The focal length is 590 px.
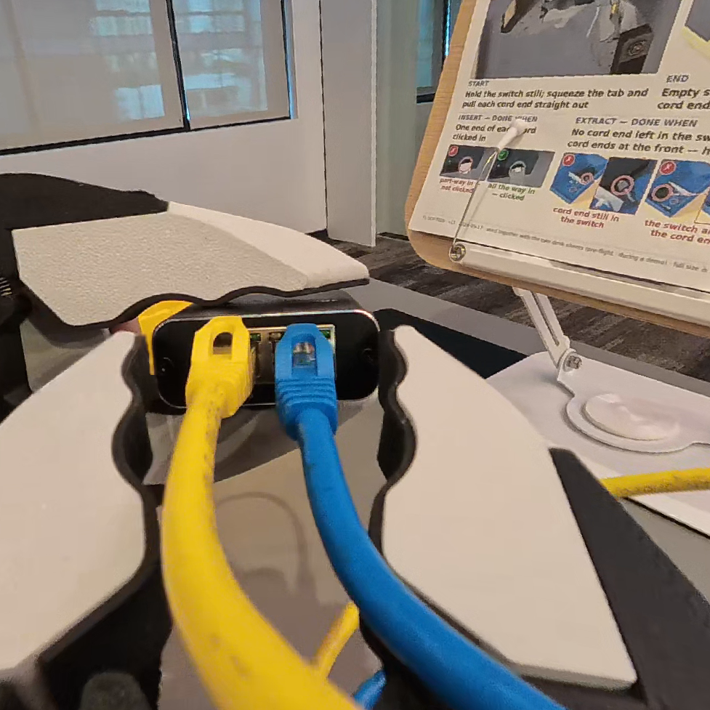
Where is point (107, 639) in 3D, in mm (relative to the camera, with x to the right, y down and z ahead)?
(-29, 34, 64)

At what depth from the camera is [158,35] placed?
2861 mm

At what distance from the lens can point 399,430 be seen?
9.9 cm

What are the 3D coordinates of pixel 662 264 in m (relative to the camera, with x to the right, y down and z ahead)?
(0.162, -0.048, 0.350)

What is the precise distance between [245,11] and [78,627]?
144.93 inches

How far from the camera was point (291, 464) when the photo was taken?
434mm

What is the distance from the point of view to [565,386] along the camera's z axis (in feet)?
1.73

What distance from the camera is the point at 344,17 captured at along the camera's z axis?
328.6 cm

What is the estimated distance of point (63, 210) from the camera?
14.0 centimetres

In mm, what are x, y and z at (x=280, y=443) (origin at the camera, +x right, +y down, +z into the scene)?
(-22, 24, 156)

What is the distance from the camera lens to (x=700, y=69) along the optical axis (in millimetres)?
350

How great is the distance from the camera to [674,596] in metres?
0.07

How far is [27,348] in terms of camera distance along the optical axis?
15.9cm
